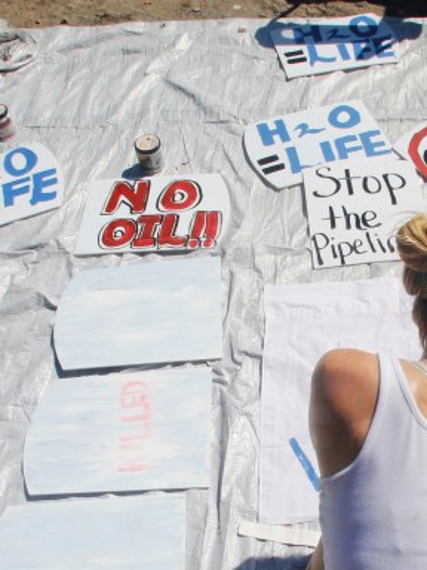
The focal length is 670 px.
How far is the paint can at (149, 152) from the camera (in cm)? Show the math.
Opposite edges: (147, 133), (147, 175)
Real size ~ 15.4 cm
Size in the image = 175 - 133 = 42 px
Depth = focal length * real size / size in the image = 670 * 15.4 / 42 = 245.7 cm
